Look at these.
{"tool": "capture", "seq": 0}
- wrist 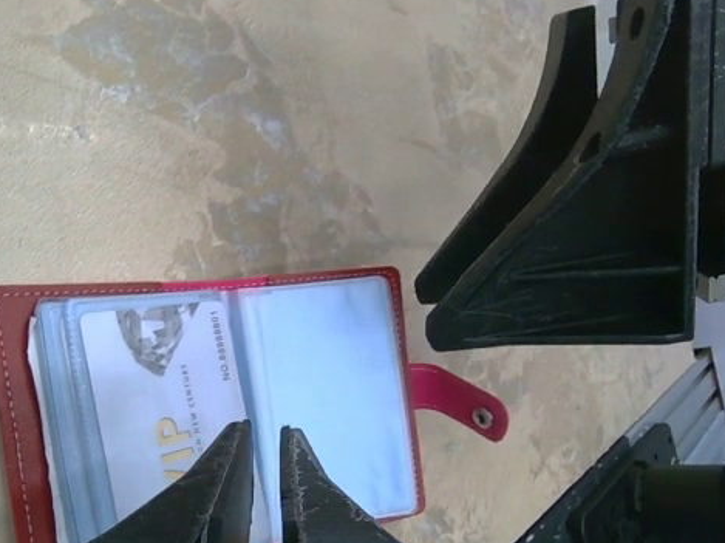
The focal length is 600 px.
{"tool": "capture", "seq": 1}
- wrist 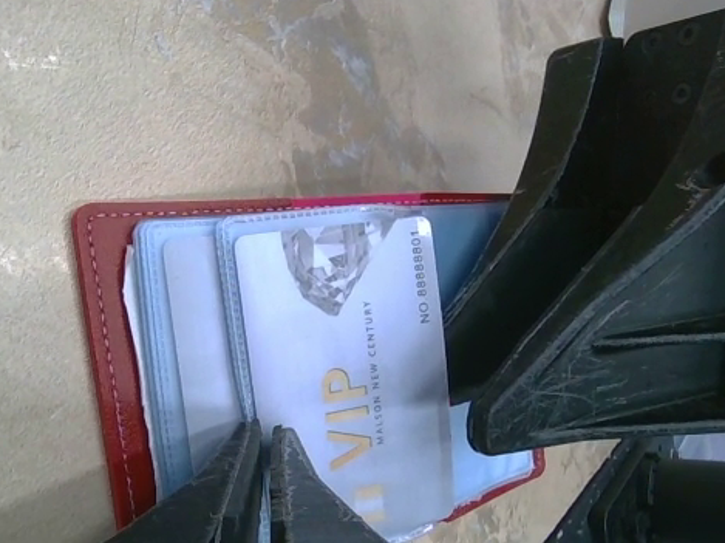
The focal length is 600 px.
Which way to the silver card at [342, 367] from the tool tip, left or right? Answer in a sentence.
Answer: Relative to my fingers, the silver card at [342, 367] is on my right.
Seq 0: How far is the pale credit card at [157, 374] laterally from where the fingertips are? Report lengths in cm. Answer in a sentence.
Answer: The off-center distance of the pale credit card at [157, 374] from the gripper centerline is 3.6 centimeters to the left.
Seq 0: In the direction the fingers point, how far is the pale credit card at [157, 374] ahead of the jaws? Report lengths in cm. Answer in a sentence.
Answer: In the gripper's forward direction, the gap from the tips to the pale credit card at [157, 374] measures 3.9 centimeters.
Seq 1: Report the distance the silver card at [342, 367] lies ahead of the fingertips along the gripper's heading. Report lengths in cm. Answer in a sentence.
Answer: Along the tool axis, the silver card at [342, 367] sits beyond the tool tip by 1.7 centimeters.
